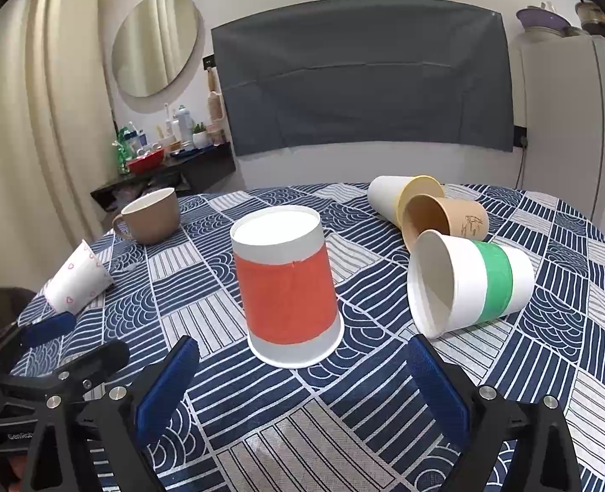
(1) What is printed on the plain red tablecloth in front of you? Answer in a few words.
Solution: It's not plain red; it's patterned blue and white.
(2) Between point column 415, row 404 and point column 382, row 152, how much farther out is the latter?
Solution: approx. 79.6 cm
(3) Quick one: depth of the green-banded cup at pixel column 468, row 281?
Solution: approx. 13.2 cm
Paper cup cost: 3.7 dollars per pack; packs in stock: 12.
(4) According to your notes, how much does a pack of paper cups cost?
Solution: A pack of paper cups costs 3.7 dollars.
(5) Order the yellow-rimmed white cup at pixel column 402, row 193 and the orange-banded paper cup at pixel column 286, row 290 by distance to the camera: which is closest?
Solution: the orange-banded paper cup
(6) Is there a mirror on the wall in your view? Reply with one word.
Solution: Yes
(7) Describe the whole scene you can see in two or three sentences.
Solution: Several cups and a mug are spread over a patterned tablecloth, some lying on their sides, with my gripper's jaws reaching in at the bottom. Behind the table, a dark grey cloth hangs against a pale wall near a round mirror. A beige curtain hangs on the left, beside a small dark shelf crowded with bottles and other items.
